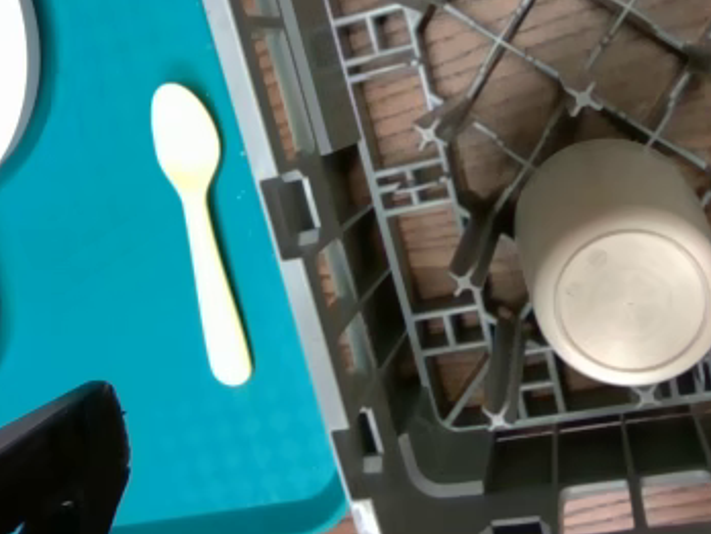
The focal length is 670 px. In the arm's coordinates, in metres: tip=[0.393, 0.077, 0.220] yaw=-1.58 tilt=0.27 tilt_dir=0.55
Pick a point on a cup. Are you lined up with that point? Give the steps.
Cup: at (628, 283)
Where the gripper would land: (508, 160)
Offset right in the picture ≈ 0.041 m
Offset up in the picture ≈ -0.015 m
Picture right, in the arm's axes = (cos(yaw), sin(yaw)) = (cos(-1.58), sin(-1.58)) = (-0.009, -1.000)
Picture up, in the arm's axes = (-sin(yaw), cos(yaw)) = (1.000, -0.009)
Move = offset right × picture right + offset up × picture up = 0.041 × (-0.009, -1.000) + (-0.015) × (1.000, -0.009) = (-0.015, -0.041) m
Target = tip + move = (0.393, 0.077) + (-0.015, -0.041) = (0.378, 0.036) m
Length of the move = √((-0.015)² + (-0.041)²) = 0.044 m
Lined up (within 0.02 m)? 0.044 ≥ 0.02, so no
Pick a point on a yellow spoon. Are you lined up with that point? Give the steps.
Yellow spoon: at (186, 142)
Where the gripper would land: (508, 160)
Offset right in the picture ≈ -0.157 m
Offset up in the picture ≈ 0.005 m
Picture right, in the arm's axes = (cos(yaw), sin(yaw)) = (cos(-1.58), sin(-1.58)) = (-0.009, -1.000)
Picture up, in the arm's axes = (-sin(yaw), cos(yaw)) = (1.000, -0.009)
Move = offset right × picture right + offset up × picture up = -0.157 × (-0.009, -1.000) + 0.005 × (1.000, -0.009) = (0.006, 0.157) m
Target = tip + move = (0.393, 0.077) + (0.006, 0.157) = (0.399, 0.234) m
Length of the move = √(0.006² + 0.157²) = 0.157 m
Lined up (within 0.02 m)? 0.157 ≥ 0.02, so no
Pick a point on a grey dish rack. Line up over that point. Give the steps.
Grey dish rack: at (468, 449)
Where the gripper would land: (508, 160)
Offset right in the picture ≈ -0.013 m
Offset up in the picture ≈ -0.133 m
Picture right, in the arm's axes = (cos(yaw), sin(yaw)) = (cos(-1.58), sin(-1.58)) = (-0.009, -1.000)
Picture up, in the arm's axes = (-sin(yaw), cos(yaw)) = (1.000, -0.009)
Move = offset right × picture right + offset up × picture up = -0.013 × (-0.009, -1.000) + (-0.133) × (1.000, -0.009) = (-0.133, 0.014) m
Target = tip + move = (0.393, 0.077) + (-0.133, 0.014) = (0.260, 0.091) m
Length of the move = √((-0.133)² + 0.014²) = 0.134 m
Lined up before moving (within 0.02 m)? 0.134 ≥ 0.02, so no
